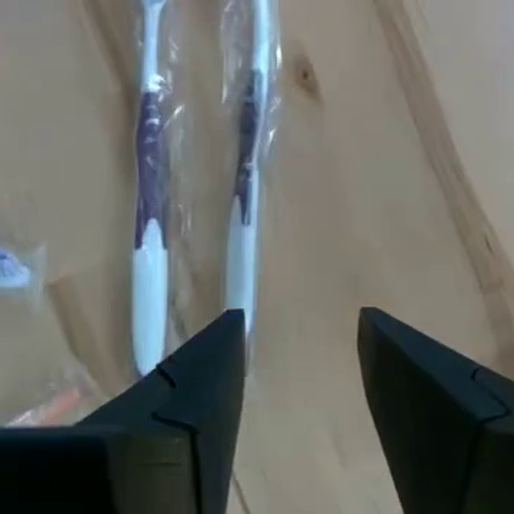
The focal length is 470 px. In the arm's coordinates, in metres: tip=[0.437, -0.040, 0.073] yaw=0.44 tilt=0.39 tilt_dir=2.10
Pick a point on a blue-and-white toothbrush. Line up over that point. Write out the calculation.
Blue-and-white toothbrush: at (252, 129)
Spot straight below the gripper: (300, 304)
Offset right in the image ≈ -0.020 m
Offset up in the image ≈ 0.070 m
Image right, in the arm's axes = (cos(yaw), sin(yaw)) = (cos(0.44), sin(0.44)) = (0.905, 0.426)
Image up, in the arm's axes = (-sin(yaw), cos(yaw)) = (-0.426, 0.905)
Move = offset right * image right + offset up * image up = -0.020 * (0.905, 0.426) + 0.070 * (-0.426, 0.905) = (-0.048, 0.055) m
New position = tip + move = (0.437, -0.040) + (-0.048, 0.055) = (0.389, 0.015) m
Length of the move = sqrt((-0.048)^2 + 0.055^2) = 0.073 m
Already lined up (within 0.02 m)? 0.073 >= 0.02, so no
